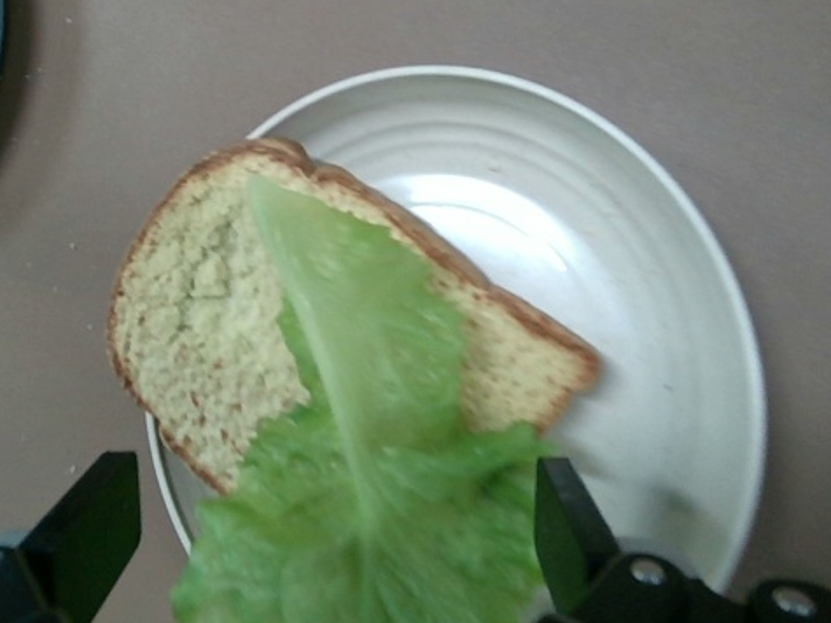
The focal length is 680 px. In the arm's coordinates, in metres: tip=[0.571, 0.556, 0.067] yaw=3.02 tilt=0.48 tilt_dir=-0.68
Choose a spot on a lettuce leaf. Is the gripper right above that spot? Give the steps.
Lettuce leaf: pixel (373, 524)
Spot straight below the gripper: (368, 459)
Gap right in the picture ≈ -0.001 m
Gap up in the picture ≈ -0.017 m
Picture right, in the arm's axes = (cos(yaw), sin(yaw)) = (cos(3.02), sin(3.02)) = (-0.993, 0.121)
Picture up, in the arm's axes = (-sin(yaw), cos(yaw)) = (-0.121, -0.993)
Move = gap right × picture right + gap up × picture up = -0.001 × (-0.993, 0.121) + (-0.017) × (-0.121, -0.993) = (0.003, 0.017) m
Target = tip + move = (0.571, 0.556) + (0.003, 0.017) = (0.574, 0.573) m
Distance to move = √(0.003² + 0.017²) = 0.017 m
Lined up (within 0.02 m)? 0.017 < 0.02, so yes
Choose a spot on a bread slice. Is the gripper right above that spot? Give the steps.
Bread slice: pixel (198, 352)
Spot straight below the gripper: (368, 459)
Gap right in the picture ≈ -0.070 m
Gap up in the picture ≈ 0.026 m
Picture right, in the arm's axes = (cos(yaw), sin(yaw)) = (cos(3.02), sin(3.02)) = (-0.993, 0.121)
Picture up, in the arm's axes = (-sin(yaw), cos(yaw)) = (-0.121, -0.993)
Move = gap right × picture right + gap up × picture up = -0.070 × (-0.993, 0.121) + 0.026 × (-0.121, -0.993) = (0.066, -0.034) m
Target = tip + move = (0.571, 0.556) + (0.066, -0.034) = (0.637, 0.522) m
Distance to move = √(0.066² + (-0.034)²) = 0.074 m
Lined up (within 0.02 m)? 0.074 ≥ 0.02, so no
